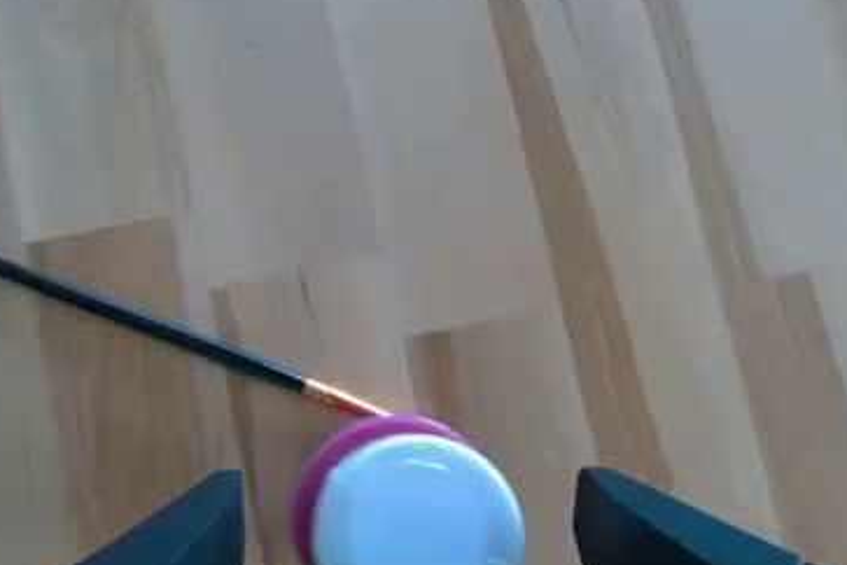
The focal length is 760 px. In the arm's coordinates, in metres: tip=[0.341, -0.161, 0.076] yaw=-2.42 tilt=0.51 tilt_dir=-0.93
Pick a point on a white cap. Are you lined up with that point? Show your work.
White cap: pixel (407, 528)
Going straight down, the gripper lands at: (426, 495)
Error right in the picture ≈ -0.005 m
Error up in the picture ≈ -0.004 m
Picture right, in the arm's axes = (cos(yaw), sin(yaw)) = (cos(-2.42), sin(-2.42)) = (-0.751, -0.661)
Picture up, in the arm's axes = (-sin(yaw), cos(yaw)) = (0.661, -0.751)
Move = error right × picture right + error up × picture up = -0.005 × (-0.751, -0.661) + (-0.004) × (0.661, -0.751) = (0.001, 0.006) m
Goal = tip + move = (0.341, -0.161) + (0.001, 0.006) = (0.342, -0.155) m
Length of the move = √(0.001² + 0.006²) = 0.006 m
Lined up (within 0.02 m)? 0.006 < 0.02, so yes
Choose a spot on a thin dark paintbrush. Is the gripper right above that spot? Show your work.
Thin dark paintbrush: pixel (59, 293)
Going straight down, the gripper lands at: (426, 495)
Error right in the picture ≈ -0.081 m
Error up in the picture ≈ 0.049 m
Picture right, in the arm's axes = (cos(yaw), sin(yaw)) = (cos(-2.42), sin(-2.42)) = (-0.751, -0.661)
Picture up, in the arm's axes = (-sin(yaw), cos(yaw)) = (0.661, -0.751)
Move = error right × picture right + error up × picture up = -0.081 × (-0.751, -0.661) + 0.049 × (0.661, -0.751) = (0.093, 0.017) m
Goal = tip + move = (0.341, -0.161) + (0.093, 0.017) = (0.434, -0.144) m
Length of the move = √(0.093² + 0.017²) = 0.095 m
Lined up (within 0.02 m)? 0.095 ≥ 0.02, so no
